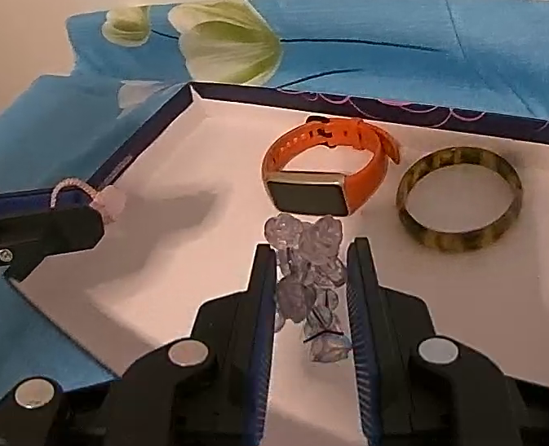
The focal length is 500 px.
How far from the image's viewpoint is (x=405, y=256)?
222 mm

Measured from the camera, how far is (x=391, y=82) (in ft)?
1.075

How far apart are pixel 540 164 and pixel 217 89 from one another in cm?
21.1

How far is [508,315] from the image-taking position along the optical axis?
185 mm

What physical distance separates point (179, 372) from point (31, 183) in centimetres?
34.9

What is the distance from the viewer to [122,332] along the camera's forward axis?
246 millimetres

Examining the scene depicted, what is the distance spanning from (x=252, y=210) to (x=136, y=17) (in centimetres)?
29.7

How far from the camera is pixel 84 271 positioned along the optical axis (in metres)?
0.284

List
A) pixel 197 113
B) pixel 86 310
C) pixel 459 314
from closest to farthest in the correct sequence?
pixel 459 314 → pixel 86 310 → pixel 197 113

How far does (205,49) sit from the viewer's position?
424 mm

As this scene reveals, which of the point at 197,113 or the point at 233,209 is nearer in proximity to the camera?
the point at 233,209

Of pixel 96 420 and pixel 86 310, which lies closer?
pixel 96 420

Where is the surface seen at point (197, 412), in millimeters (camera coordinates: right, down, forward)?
(-13, 31, 77)

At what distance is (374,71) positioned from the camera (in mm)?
332

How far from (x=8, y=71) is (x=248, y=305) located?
955 millimetres

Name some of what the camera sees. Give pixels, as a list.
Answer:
- mottled green-brown bangle (461, 198)
- orange smart band (326, 163)
- pink cord bracelet (101, 200)
- clear crystal bead bracelet (310, 289)

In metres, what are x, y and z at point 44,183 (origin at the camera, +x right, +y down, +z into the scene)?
(-0.181, -0.025, 0.365)

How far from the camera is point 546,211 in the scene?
0.208 metres
